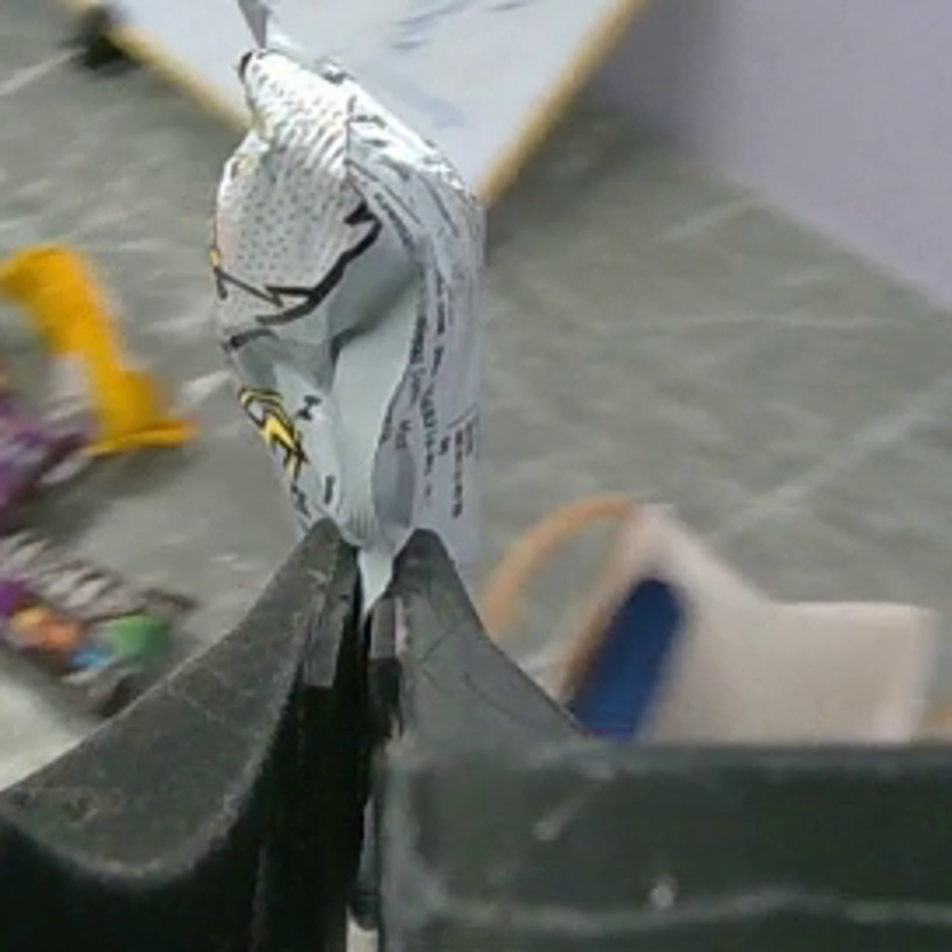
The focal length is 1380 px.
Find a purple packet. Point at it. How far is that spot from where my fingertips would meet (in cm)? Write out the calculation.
Where the fingertips would meet: at (403, 537), depth ≈ 14.9 cm
Purple packet: at (22, 593), depth ≈ 54.3 cm
Forward = object depth − fingertip depth = 54.3 − 14.9 = 39.4 cm
Right of the fingertips ≈ -15.9 cm
Down from the fingertips ≈ 6.6 cm
Total distance = √(forward² + right² + down²) = √(39.4² + (-15.9)² + 6.6²) = 43.0 cm
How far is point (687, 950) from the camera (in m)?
0.032
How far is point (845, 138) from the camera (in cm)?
68.7
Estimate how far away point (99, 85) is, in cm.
75.4
